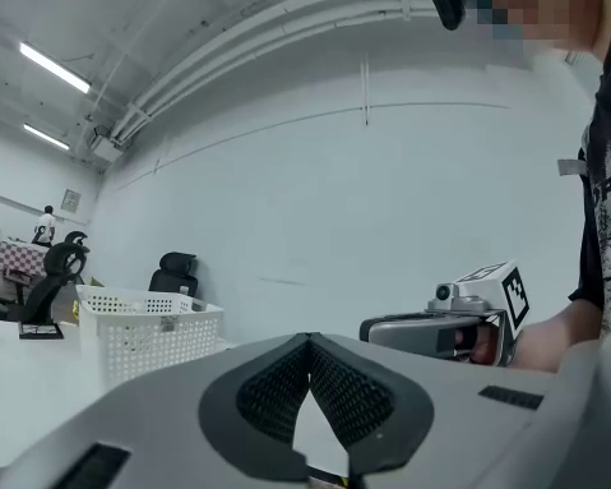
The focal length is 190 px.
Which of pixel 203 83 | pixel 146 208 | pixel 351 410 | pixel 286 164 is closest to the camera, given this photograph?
pixel 351 410

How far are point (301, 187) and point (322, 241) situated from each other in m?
0.357

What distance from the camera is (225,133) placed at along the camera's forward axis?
5.036 feet

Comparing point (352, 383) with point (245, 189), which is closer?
point (352, 383)

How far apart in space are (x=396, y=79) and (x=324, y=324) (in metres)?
1.600

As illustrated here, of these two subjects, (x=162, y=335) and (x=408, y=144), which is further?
(x=408, y=144)

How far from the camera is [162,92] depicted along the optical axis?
1.645 metres

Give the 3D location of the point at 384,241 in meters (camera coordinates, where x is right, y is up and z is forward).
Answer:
(0.369, 0.011, 0.863)

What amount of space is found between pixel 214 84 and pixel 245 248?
2432 millimetres

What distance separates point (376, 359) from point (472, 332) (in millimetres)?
146

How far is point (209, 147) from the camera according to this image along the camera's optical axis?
1.577 metres

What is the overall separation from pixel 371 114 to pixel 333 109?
10.71 inches

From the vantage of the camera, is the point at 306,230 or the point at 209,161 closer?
the point at 306,230

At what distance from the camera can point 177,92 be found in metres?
1.505

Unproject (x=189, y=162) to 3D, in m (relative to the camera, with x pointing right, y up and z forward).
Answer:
(-1.165, 0.813, 1.674)

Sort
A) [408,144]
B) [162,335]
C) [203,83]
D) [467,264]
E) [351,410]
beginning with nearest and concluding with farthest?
1. [351,410]
2. [162,335]
3. [467,264]
4. [408,144]
5. [203,83]

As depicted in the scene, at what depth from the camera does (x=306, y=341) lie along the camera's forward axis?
0.333ft

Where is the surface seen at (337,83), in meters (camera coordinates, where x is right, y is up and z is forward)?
(0.236, 1.198, 1.170)

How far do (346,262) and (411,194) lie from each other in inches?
18.16

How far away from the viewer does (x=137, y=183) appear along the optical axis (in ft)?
7.342

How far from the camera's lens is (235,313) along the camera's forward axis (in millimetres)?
1095

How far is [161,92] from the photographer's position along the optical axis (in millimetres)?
1641

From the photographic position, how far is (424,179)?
0.837m
